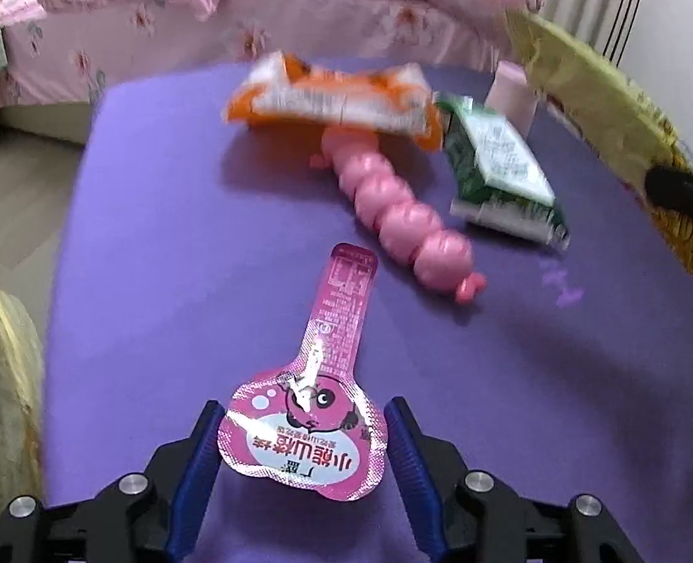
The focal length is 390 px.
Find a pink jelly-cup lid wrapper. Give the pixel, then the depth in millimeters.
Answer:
[307,444], 105 millimeters

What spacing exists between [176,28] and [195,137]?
636 millimetres

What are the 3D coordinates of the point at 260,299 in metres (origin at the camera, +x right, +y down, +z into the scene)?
(-0.040, 0.008, 0.176)

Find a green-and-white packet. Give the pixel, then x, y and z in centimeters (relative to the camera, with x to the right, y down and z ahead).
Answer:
(502, 167), at (10.3, -7.6, 23.3)

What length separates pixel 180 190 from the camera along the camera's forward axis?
0.22 metres

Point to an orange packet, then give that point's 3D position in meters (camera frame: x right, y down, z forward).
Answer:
[338, 98], at (-0.002, -0.123, 0.239)

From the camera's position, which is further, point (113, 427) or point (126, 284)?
point (126, 284)

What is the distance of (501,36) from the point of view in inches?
19.24

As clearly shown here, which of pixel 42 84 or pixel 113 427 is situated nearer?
pixel 113 427

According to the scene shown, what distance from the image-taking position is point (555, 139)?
0.38 metres

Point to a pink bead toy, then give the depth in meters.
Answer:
[395, 211], 0.197 meters

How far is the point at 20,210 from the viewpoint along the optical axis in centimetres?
86.4

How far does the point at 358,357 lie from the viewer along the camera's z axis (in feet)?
0.54

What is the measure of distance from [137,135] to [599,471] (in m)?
0.38

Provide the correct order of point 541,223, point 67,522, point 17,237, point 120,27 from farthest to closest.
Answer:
point 17,237, point 120,27, point 541,223, point 67,522

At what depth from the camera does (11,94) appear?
3.126 feet

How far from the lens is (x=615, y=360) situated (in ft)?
0.61

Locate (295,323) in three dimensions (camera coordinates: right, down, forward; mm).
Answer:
(-23, 18, 170)

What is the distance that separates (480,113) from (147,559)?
343 millimetres

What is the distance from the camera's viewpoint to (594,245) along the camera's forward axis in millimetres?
256

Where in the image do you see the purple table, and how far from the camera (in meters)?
(193, 306), 0.168 meters

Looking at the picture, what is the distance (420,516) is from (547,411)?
11.6cm
